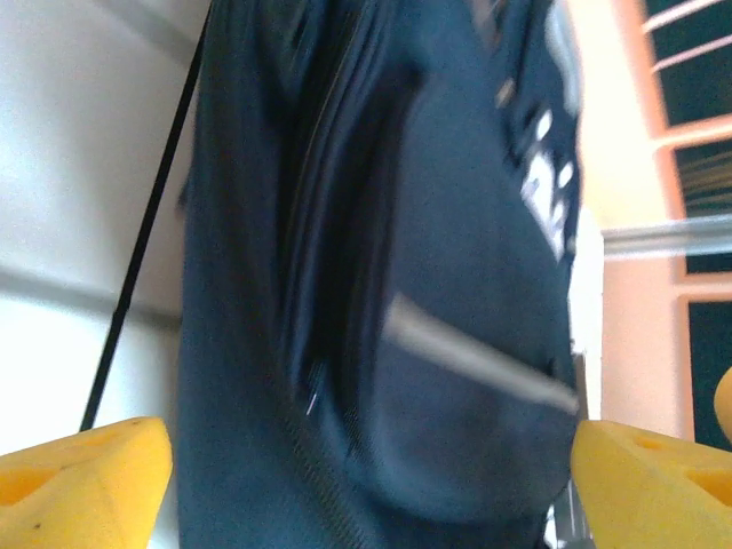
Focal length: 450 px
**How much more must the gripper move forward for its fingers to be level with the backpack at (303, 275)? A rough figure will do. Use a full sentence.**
For the fingertips to be even with the backpack at (303, 275), the arm must advance 0.04 meters.

